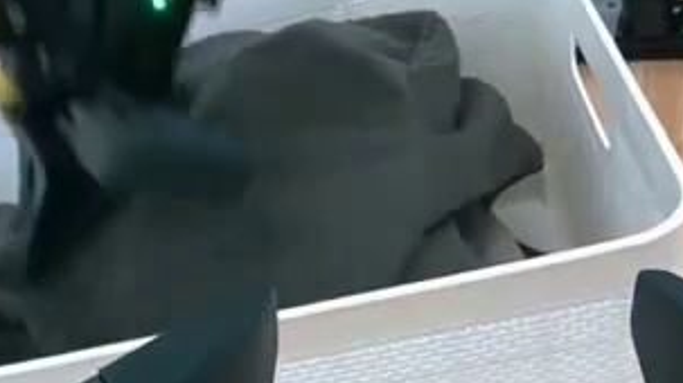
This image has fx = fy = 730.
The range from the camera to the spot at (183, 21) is 29.0 centimeters.
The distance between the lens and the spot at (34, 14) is 26.6 centimeters.
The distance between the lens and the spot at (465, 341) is 25.8 centimeters.
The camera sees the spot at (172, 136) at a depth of 25.4 centimeters.
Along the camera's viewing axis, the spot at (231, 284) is 30.9 centimeters out.
